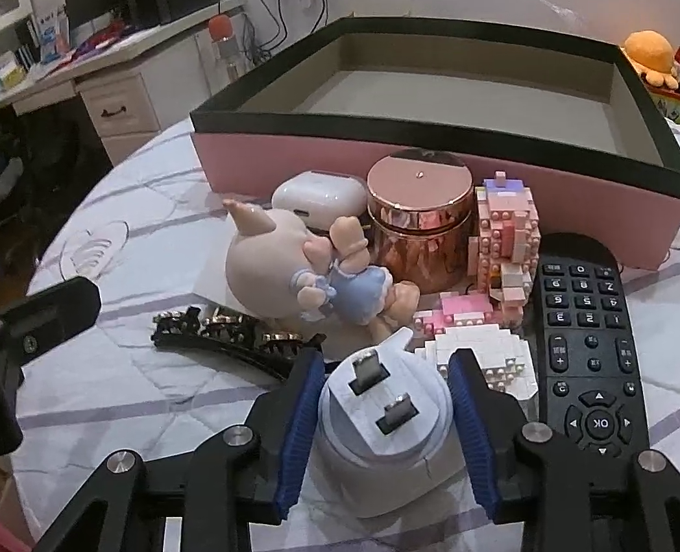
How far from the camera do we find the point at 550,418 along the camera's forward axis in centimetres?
11.9

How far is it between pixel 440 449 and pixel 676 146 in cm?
18.5

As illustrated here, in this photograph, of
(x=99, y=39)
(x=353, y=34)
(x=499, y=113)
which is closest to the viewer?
(x=499, y=113)

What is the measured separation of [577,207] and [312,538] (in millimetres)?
180

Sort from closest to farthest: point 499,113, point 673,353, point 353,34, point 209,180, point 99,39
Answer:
point 673,353 → point 209,180 → point 499,113 → point 353,34 → point 99,39

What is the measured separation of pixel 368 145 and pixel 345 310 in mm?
88

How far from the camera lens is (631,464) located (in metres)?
0.058

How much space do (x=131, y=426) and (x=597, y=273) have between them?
0.714 feet

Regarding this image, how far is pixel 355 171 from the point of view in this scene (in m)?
0.207

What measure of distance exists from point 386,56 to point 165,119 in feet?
2.812

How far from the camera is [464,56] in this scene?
336mm

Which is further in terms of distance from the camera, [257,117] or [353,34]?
[353,34]

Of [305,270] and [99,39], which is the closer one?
[305,270]

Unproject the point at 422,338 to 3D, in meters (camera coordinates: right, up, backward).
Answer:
(0.033, -0.025, -0.157)

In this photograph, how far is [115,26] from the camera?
1.111 m

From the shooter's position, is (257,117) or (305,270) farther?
(257,117)

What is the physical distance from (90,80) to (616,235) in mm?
1269

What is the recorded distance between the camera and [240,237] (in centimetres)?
14.4

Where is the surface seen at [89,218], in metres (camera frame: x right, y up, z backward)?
(-0.199, 0.043, -0.269)

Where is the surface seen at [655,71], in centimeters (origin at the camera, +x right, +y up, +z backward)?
(78.1, 51.8, -67.5)

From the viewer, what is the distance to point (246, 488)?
0.226 feet

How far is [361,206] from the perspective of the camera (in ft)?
0.604

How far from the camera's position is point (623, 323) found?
0.438ft
